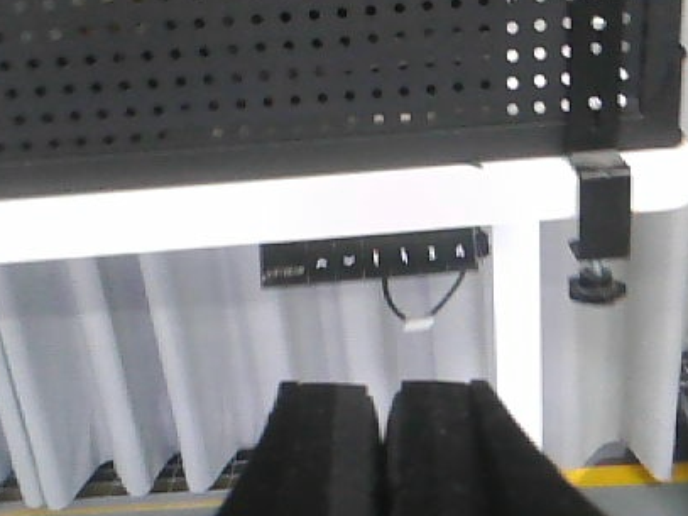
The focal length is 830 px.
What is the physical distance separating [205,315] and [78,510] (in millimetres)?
426

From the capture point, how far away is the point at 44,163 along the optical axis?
509 mm

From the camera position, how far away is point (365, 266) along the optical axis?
19.47 inches

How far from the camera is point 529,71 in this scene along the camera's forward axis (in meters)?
0.481

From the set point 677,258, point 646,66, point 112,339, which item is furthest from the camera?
point 112,339

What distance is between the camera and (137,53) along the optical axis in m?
0.479

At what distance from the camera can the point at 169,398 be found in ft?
4.639

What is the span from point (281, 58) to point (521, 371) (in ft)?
1.530

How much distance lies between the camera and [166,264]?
4.275 feet

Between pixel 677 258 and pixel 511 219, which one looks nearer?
pixel 511 219

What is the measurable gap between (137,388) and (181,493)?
0.668 feet

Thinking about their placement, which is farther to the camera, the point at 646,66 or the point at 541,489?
the point at 646,66

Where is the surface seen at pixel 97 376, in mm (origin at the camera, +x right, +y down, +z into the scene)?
(-398, 191, 1393)

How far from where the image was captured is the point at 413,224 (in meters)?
0.491

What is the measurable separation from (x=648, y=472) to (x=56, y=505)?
1.013 meters

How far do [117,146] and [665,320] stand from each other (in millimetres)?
1025

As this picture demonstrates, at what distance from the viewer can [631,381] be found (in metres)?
1.390

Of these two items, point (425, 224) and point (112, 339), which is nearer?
point (425, 224)

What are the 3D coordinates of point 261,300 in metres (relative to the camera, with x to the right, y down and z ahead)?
(-0.131, 0.067, 1.332)

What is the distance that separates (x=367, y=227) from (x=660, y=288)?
918 millimetres

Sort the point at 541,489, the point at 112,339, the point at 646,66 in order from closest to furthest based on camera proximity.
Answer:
1. the point at 541,489
2. the point at 646,66
3. the point at 112,339

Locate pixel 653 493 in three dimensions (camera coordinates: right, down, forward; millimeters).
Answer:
(519, 395, 1416)

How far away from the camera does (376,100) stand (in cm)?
49.0
